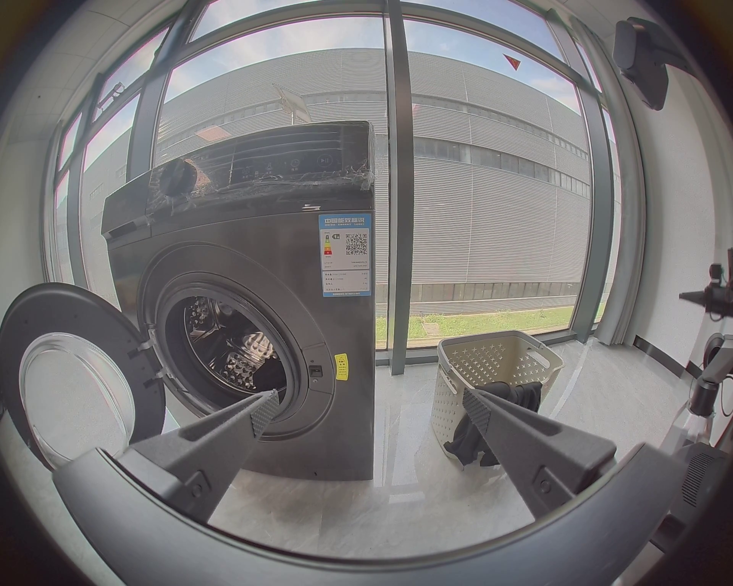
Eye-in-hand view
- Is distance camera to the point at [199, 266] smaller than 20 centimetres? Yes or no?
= No
